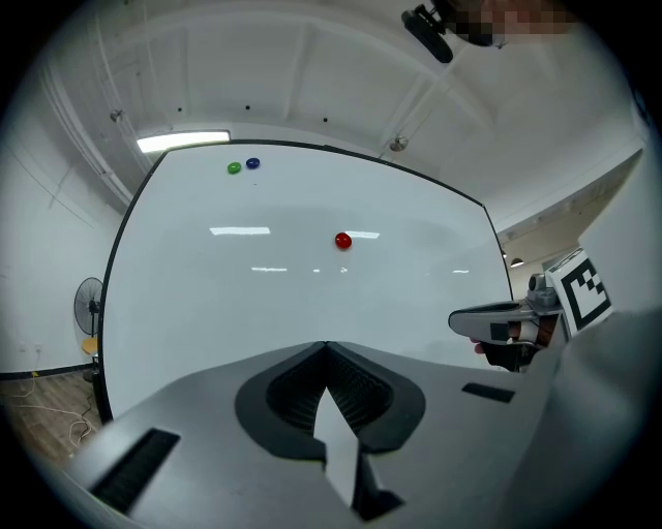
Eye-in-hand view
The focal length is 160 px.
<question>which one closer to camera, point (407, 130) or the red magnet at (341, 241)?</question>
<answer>The red magnet at (341, 241)</answer>
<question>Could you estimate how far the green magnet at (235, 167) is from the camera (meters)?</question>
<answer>Around 0.266m</answer>
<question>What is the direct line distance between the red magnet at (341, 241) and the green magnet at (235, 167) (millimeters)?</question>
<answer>Around 272mm</answer>
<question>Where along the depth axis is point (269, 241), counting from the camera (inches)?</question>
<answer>Around 9.5in</answer>
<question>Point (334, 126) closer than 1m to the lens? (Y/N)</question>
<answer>N</answer>
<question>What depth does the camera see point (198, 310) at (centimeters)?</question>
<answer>Around 18.3cm</answer>
